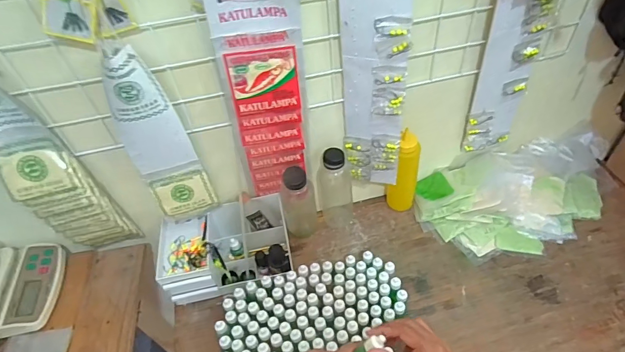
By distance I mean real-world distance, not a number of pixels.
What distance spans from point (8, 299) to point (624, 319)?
102.6cm

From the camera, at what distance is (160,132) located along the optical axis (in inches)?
23.60

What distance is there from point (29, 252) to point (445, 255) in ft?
2.48

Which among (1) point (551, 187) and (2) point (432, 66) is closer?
(2) point (432, 66)

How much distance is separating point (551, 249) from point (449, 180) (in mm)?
239

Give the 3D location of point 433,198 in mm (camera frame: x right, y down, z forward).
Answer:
(259, 49, 813)

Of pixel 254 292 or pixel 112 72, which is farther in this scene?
pixel 254 292

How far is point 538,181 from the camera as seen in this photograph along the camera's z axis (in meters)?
0.78

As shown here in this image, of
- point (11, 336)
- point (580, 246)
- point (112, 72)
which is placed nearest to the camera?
point (112, 72)

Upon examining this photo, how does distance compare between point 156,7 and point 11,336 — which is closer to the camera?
point 156,7

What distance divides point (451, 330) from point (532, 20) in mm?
528

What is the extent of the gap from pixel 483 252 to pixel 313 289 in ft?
1.13

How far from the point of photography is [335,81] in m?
0.63

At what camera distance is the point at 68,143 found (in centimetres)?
59.7

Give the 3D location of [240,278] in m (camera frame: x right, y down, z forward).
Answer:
(-0.137, 0.199, 0.758)

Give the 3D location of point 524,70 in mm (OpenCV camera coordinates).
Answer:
(373, -185, 672)

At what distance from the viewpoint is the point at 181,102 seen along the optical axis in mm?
591

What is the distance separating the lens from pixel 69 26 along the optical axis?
47.4 centimetres

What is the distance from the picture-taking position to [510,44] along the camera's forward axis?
623 millimetres

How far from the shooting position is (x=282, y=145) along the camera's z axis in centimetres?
66.7

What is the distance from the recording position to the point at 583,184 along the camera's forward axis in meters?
0.81

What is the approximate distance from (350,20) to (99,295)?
2.005ft

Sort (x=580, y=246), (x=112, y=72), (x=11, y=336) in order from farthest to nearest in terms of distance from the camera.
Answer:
(x=580, y=246) → (x=11, y=336) → (x=112, y=72)
